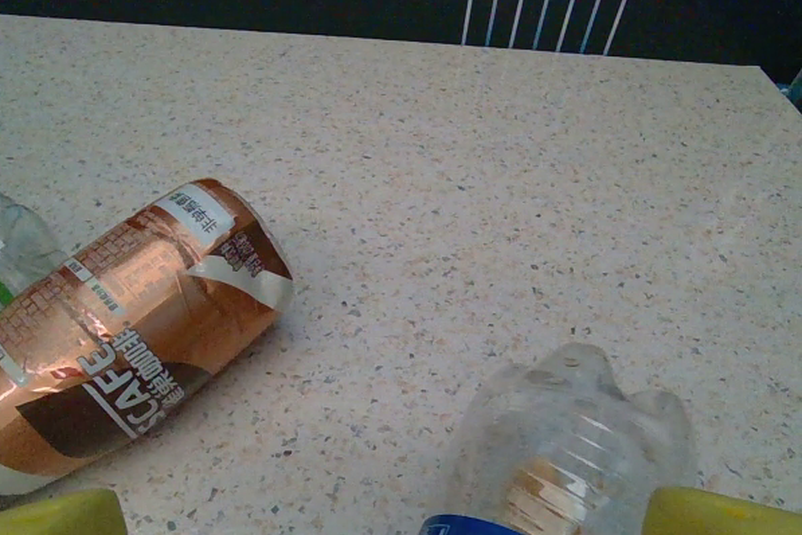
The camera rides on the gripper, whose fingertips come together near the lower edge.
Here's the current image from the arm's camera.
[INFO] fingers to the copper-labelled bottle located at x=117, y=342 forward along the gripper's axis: 0.07 meters
